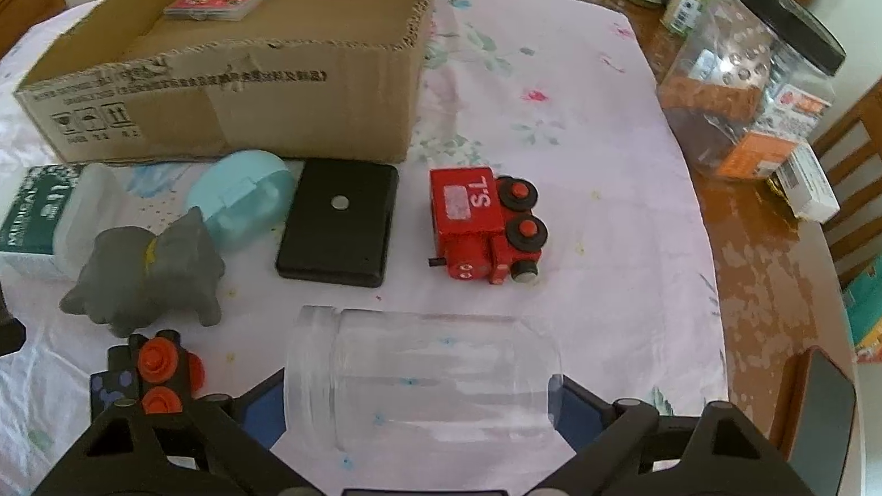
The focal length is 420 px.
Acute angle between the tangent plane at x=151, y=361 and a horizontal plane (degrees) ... 2
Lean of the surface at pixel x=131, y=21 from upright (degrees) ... 2
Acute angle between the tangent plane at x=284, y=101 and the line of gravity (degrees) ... 1
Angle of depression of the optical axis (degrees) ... 60
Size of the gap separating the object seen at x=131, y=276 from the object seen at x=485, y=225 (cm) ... 9
